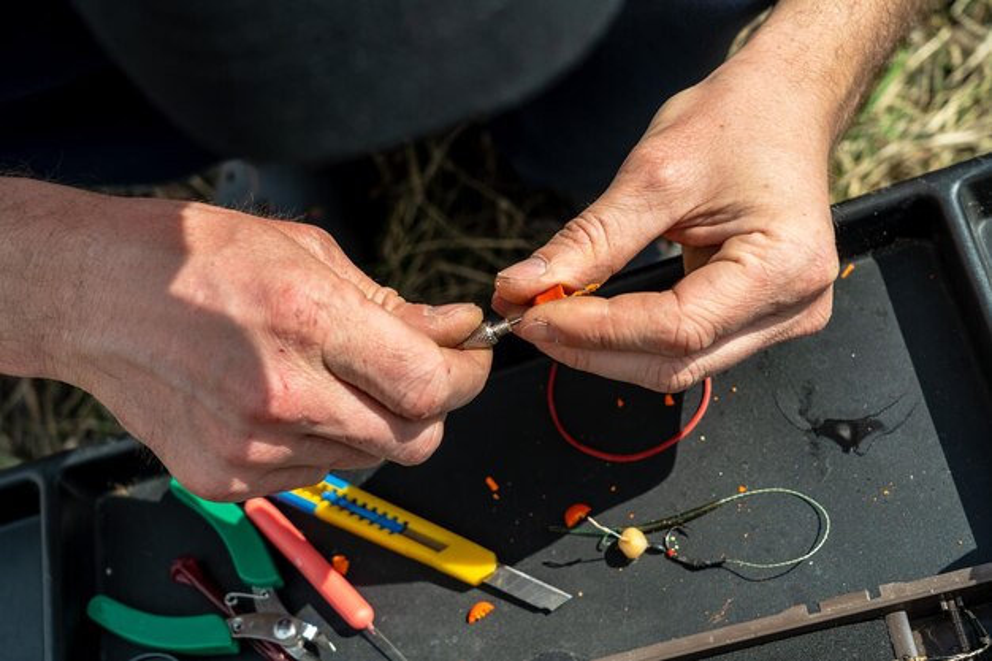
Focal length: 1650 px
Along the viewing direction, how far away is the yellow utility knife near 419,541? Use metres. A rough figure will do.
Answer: It's 0.73 m away.
